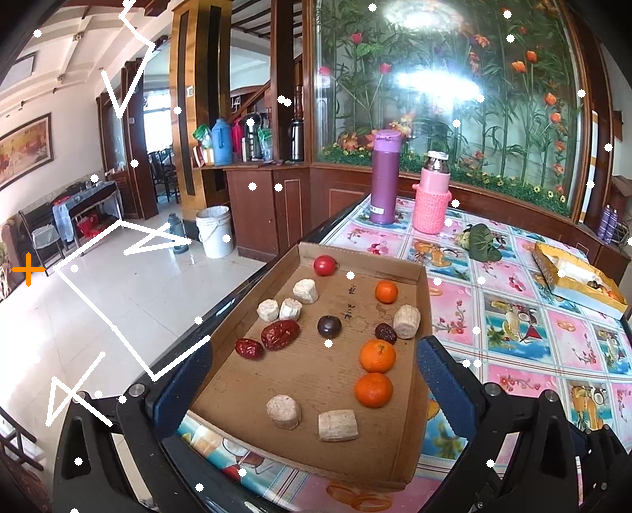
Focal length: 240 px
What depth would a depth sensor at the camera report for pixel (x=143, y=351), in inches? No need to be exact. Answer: Roughly 42 inches.
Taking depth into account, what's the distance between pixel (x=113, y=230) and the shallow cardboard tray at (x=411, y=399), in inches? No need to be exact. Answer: Roughly 158 inches.
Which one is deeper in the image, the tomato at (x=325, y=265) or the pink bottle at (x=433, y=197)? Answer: The pink bottle.
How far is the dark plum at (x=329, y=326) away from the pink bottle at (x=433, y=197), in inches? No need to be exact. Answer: Roughly 15 inches.
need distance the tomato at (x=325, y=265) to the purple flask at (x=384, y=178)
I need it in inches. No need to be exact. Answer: Roughly 11 inches.
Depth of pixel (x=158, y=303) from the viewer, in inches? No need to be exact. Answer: Roughly 56 inches.
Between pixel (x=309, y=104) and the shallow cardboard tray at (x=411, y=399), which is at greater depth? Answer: Pixel (x=309, y=104).
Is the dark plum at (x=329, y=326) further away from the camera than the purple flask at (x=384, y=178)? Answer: No.
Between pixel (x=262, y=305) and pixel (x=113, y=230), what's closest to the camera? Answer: Pixel (x=262, y=305).
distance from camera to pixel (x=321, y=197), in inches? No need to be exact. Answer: Roughly 61 inches.
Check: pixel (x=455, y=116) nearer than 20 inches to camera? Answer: No.
